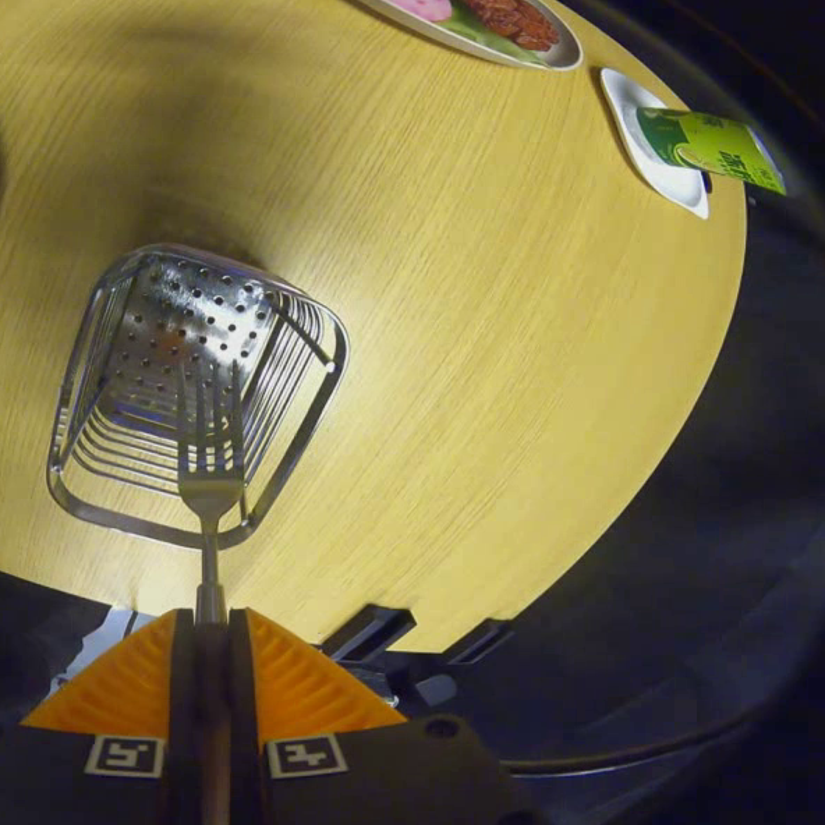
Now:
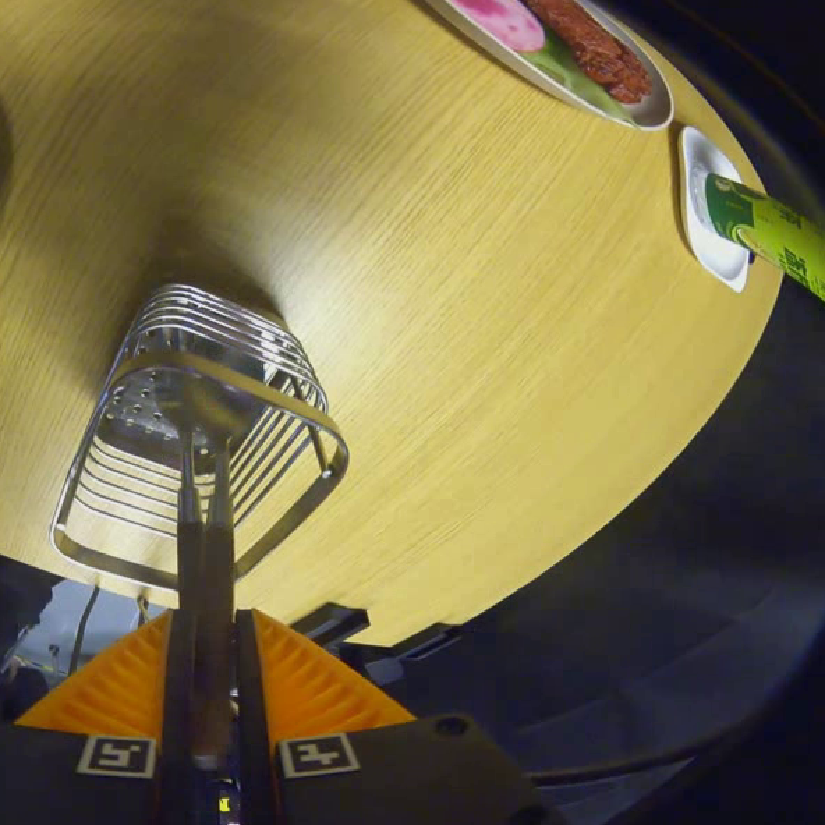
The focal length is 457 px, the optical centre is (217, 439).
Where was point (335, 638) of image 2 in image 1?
[378, 645]
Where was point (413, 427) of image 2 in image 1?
[422, 383]
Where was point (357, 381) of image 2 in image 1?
[356, 336]
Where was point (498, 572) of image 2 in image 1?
[542, 550]
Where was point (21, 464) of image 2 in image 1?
[28, 464]
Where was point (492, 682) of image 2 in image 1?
[552, 681]
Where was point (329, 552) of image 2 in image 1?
[361, 541]
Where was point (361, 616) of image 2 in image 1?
[405, 617]
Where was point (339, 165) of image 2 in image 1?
[297, 134]
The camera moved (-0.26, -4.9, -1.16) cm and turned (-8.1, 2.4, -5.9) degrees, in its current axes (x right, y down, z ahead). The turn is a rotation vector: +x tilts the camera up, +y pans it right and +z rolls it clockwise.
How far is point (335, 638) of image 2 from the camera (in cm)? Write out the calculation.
Same point in image 1: (378, 645)
Lens distortion: too large to triangulate
Estimated depth ~ 36.9 cm
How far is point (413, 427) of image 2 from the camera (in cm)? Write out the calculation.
Same point in image 1: (422, 383)
Lens distortion: too large to triangulate
Estimated depth ~ 24.4 cm
